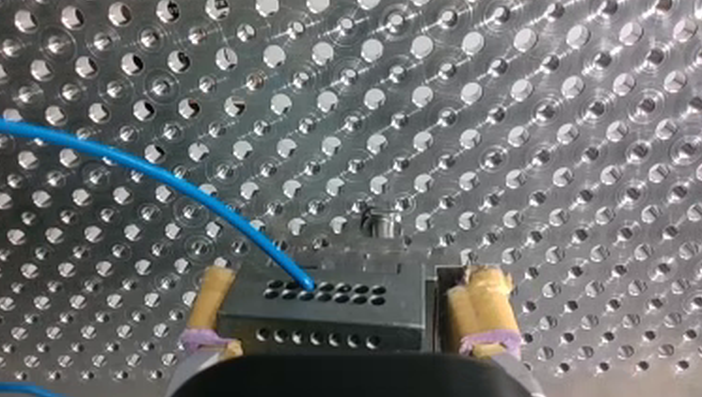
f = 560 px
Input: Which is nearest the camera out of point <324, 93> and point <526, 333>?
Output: point <324, 93>
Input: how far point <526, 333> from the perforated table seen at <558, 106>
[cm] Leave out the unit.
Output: 12.3
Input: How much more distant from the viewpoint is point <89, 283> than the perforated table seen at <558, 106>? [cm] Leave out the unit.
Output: 5.1
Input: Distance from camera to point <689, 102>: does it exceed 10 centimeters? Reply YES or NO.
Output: YES.
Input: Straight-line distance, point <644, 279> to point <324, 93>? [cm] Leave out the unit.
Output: 17.7
